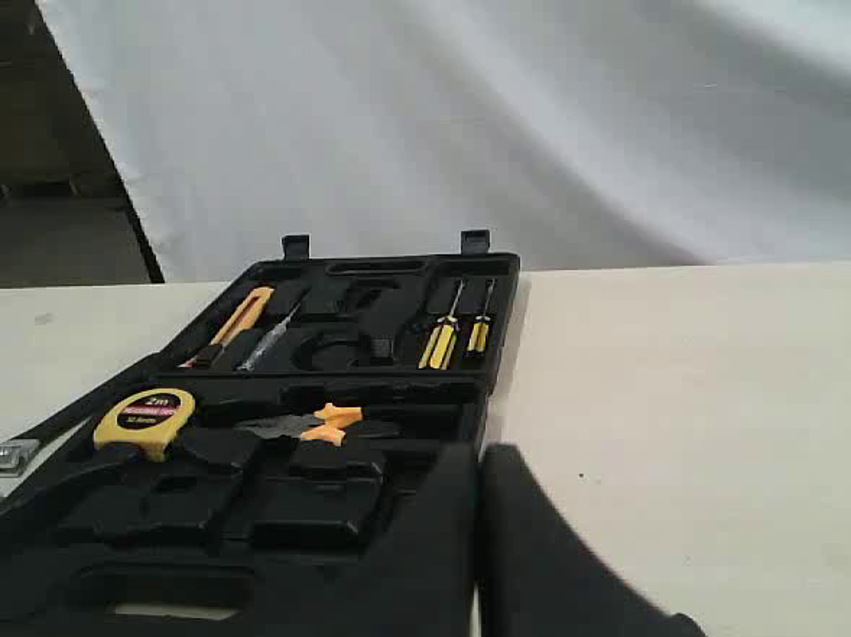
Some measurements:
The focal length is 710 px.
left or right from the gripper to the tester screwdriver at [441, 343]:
left
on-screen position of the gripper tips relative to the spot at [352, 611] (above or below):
above
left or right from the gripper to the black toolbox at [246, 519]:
left
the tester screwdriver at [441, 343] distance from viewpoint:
21.6 inches
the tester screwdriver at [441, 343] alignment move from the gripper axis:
left: 0.5 inches / down: 5.4 inches
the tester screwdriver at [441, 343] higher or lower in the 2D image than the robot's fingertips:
higher
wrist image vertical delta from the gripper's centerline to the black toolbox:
down: 6.9 inches
